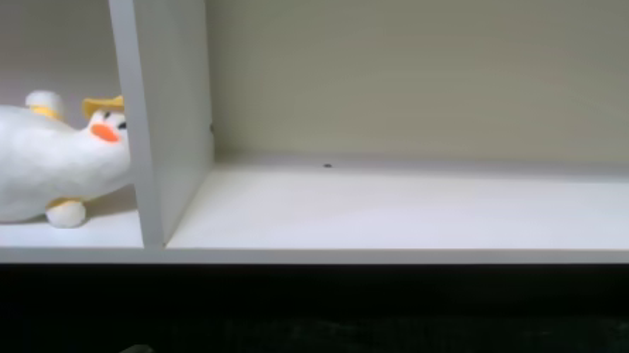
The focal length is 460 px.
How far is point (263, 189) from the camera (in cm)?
39.5
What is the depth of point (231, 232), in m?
0.324
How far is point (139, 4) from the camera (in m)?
0.249
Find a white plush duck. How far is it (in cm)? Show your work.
Pixel: (31, 167)
Opposite edges: (28, 220), (38, 91)
Size in pixels = √((38 - 28)² + (220 - 91)²) = 129 px
Physical size ≈ 8.8 cm
Distance = focal length × physical size / size in pixels = 460 × 8.8 / 129 = 31.4 cm
